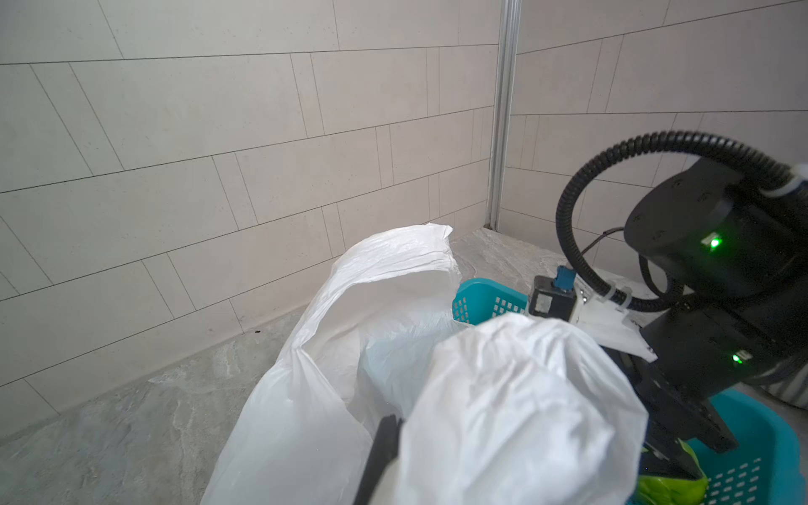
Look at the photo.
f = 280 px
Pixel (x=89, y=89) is 16 inches above the floor.
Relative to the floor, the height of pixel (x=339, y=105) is 14 inches.
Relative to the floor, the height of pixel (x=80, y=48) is 18 inches.
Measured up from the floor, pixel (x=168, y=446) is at 0 inches.
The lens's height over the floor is 15 inches.
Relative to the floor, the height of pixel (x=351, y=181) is 8 inches.
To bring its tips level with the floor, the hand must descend 11 inches.
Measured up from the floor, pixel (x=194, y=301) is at 3 inches.
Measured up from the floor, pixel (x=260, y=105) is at 15 inches.
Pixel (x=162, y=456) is 0 inches above the floor.
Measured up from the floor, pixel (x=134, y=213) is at 10 inches.
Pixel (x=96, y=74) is 17 inches above the floor.
